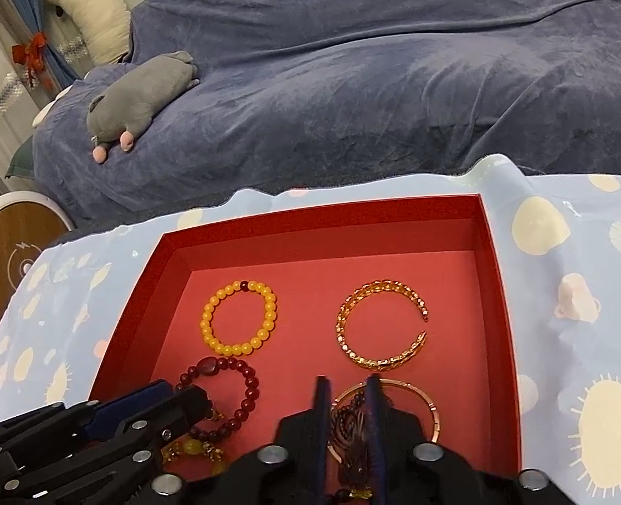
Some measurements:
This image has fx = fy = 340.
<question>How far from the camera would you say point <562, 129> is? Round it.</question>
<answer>approximately 53 cm</answer>
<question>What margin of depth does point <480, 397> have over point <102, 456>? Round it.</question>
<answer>approximately 7 cm</answer>
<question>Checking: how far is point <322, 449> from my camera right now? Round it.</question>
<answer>approximately 8 cm</answer>
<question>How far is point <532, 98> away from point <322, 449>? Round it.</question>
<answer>approximately 72 cm</answer>
